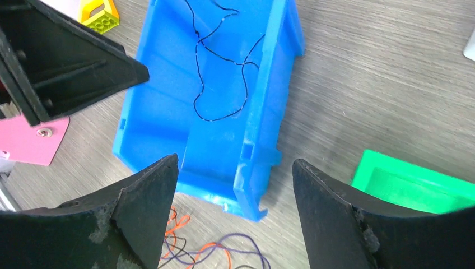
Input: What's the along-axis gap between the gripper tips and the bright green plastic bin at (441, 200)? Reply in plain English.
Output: Roughly 1.5 cm ahead of the tips.
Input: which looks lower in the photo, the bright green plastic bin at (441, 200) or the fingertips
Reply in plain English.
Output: The bright green plastic bin at (441, 200) is lower in the photo.
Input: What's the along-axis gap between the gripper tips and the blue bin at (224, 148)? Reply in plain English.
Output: Roughly 10.9 cm ahead of the tips.
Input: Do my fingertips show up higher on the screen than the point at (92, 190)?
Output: Yes.
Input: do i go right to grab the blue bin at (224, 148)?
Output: no
